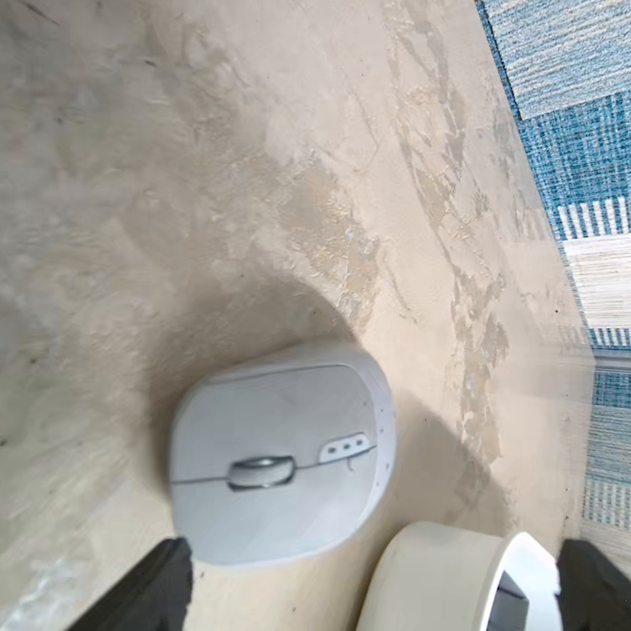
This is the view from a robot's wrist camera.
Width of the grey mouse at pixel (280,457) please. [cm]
7.3 cm, roughly.
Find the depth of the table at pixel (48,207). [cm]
Somewhere near 10.3 cm.
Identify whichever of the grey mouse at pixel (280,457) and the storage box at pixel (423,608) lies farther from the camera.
The storage box is the farther one.
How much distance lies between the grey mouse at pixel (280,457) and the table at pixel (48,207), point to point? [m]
The distance is about 0.083 m.
